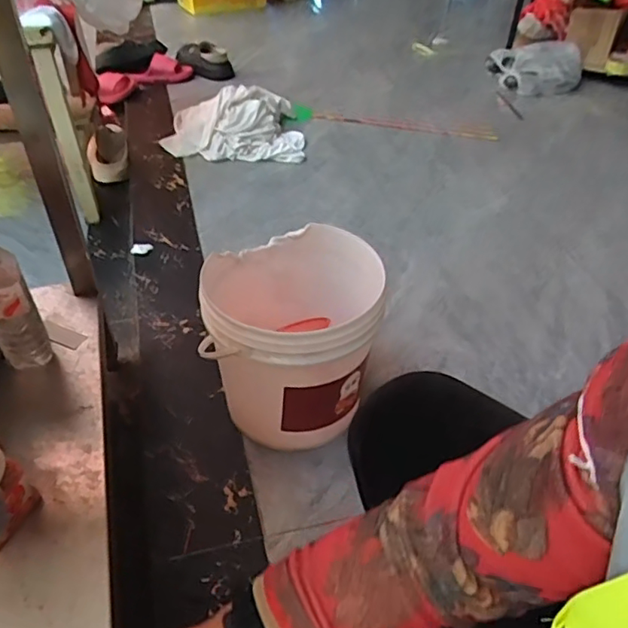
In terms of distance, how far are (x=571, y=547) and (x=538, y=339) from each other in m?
0.950

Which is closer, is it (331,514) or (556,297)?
(331,514)

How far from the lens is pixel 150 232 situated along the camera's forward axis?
138.3 cm

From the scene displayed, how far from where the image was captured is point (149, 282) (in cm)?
122.7

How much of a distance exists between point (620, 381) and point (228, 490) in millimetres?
687

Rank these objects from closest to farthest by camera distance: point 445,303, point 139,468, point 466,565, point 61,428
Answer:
point 466,565
point 61,428
point 139,468
point 445,303

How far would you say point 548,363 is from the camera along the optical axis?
1085mm

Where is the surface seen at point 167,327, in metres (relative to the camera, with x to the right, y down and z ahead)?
(-0.296, 0.027, 1.127)

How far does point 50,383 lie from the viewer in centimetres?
80.9

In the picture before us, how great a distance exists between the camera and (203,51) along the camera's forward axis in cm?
229.8

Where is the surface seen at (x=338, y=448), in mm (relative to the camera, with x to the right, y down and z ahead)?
(38, 213, 893)

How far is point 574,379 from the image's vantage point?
3.469 feet

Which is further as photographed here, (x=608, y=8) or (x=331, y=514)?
(x=608, y=8)

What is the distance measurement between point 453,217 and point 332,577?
1.277 metres

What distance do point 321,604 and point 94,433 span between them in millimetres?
480

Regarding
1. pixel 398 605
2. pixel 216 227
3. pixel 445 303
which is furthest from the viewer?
pixel 216 227

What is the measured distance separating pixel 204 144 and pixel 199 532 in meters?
1.283

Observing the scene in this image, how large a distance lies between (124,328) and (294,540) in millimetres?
612

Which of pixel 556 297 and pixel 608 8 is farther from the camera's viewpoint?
pixel 608 8

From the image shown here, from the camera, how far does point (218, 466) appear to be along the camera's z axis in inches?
34.13

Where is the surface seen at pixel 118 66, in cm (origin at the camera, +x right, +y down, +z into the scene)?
(-74.8, -94.5, 215.1)

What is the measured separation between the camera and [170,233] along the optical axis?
4.539ft

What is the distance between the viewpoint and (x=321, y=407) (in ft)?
2.708
